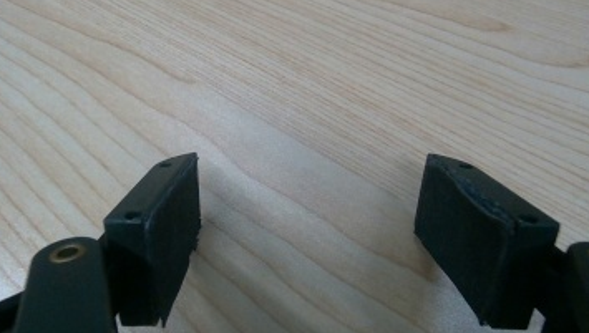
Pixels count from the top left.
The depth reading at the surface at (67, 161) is 12 centimeters.
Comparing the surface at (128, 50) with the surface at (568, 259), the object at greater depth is the surface at (128, 50).
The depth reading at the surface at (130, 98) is 13 centimeters.
